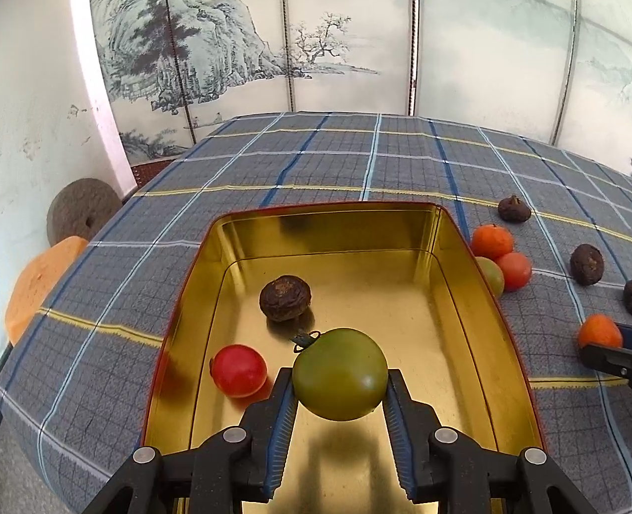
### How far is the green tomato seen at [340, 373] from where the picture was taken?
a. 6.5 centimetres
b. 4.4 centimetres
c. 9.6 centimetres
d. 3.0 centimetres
c.

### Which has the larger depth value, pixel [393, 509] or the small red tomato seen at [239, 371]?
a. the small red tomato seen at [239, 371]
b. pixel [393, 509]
a.

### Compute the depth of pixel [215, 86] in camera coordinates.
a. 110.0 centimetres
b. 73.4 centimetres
a.

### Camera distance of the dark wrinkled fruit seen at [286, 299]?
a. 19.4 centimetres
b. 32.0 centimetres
a.

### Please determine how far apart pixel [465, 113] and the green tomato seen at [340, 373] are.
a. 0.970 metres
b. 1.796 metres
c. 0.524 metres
a.

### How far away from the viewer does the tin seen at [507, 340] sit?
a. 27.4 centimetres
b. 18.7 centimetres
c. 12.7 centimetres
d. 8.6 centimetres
c.

